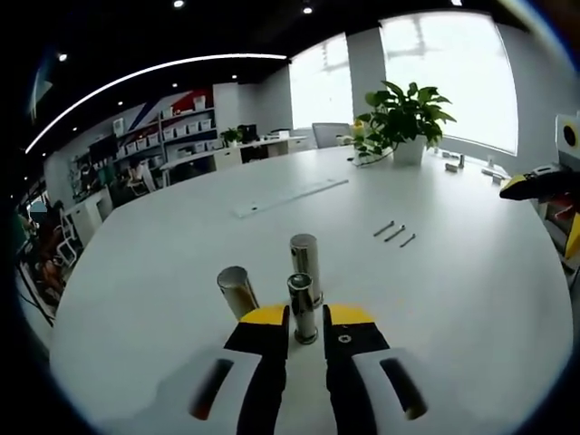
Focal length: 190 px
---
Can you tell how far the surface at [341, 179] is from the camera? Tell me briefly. I'd estimate 49.5 centimetres.
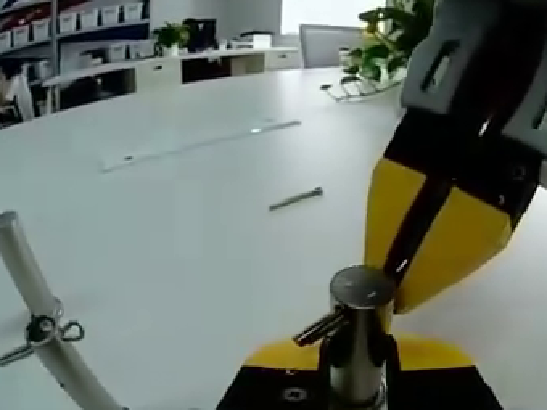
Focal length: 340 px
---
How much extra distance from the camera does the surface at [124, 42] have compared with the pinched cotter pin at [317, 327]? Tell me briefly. Approximately 423.3 centimetres.
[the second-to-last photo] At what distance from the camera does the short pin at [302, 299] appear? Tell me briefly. Depth: 10.2 centimetres.
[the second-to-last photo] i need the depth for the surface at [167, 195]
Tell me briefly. Depth: 55.1 centimetres.
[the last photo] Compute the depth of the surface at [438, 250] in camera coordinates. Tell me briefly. About 9.4 centimetres from the camera.
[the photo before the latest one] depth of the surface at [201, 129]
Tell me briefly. Depth: 412.3 centimetres.
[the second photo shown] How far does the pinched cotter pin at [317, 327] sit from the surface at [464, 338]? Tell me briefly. Looks like 9.9 centimetres.
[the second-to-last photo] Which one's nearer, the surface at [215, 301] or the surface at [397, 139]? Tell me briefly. The closer one is the surface at [215, 301].
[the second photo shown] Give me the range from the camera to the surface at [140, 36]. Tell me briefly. That's 444.7 centimetres.
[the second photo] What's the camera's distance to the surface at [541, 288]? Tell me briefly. I'd estimate 15.8 centimetres.
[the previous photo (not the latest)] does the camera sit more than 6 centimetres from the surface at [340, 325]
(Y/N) Y
